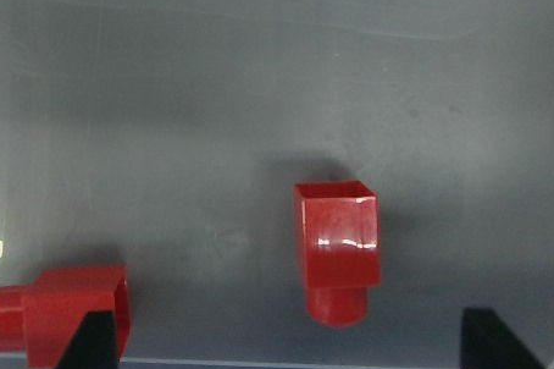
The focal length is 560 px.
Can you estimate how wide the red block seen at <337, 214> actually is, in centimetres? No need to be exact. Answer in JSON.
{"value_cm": 3}
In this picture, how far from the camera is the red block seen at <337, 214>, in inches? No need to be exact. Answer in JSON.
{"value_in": 9}
